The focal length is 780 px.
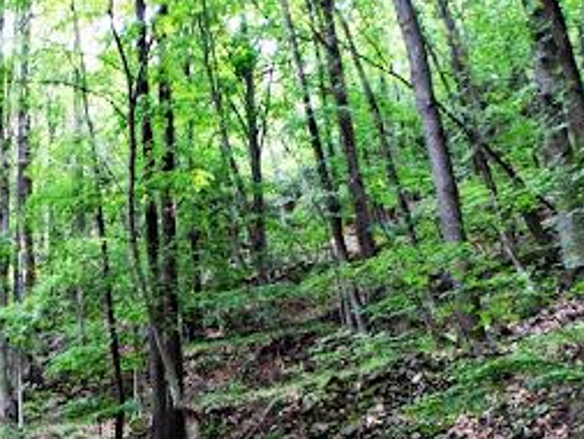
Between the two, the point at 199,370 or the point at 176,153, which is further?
the point at 199,370

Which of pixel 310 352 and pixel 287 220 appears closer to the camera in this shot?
pixel 310 352

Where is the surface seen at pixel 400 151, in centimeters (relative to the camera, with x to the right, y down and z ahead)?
(285, -183, 2303)

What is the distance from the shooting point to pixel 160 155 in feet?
39.8

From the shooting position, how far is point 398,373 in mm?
12507

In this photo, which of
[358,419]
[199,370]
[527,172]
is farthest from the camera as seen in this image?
[199,370]

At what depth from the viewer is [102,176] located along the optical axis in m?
13.2

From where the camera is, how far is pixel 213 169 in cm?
1577

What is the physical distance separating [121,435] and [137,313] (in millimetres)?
2294

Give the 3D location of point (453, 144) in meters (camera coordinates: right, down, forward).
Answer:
(3.86, -1.81, 21.05)

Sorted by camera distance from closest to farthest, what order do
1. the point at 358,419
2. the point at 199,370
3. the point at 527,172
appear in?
the point at 358,419 < the point at 527,172 < the point at 199,370

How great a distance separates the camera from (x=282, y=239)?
18734 millimetres

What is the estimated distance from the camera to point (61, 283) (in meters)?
14.2

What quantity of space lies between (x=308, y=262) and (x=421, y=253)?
10.4 m

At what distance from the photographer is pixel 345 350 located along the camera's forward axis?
526 inches

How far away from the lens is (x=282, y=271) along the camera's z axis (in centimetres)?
2031

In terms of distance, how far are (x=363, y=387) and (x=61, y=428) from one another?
8333 mm

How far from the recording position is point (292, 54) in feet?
56.1

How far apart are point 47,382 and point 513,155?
523 inches

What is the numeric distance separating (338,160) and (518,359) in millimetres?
9770

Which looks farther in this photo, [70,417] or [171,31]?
[70,417]

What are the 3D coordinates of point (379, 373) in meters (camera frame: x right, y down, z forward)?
(1.33, 2.44, 12.68)

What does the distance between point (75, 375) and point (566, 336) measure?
14.6 metres
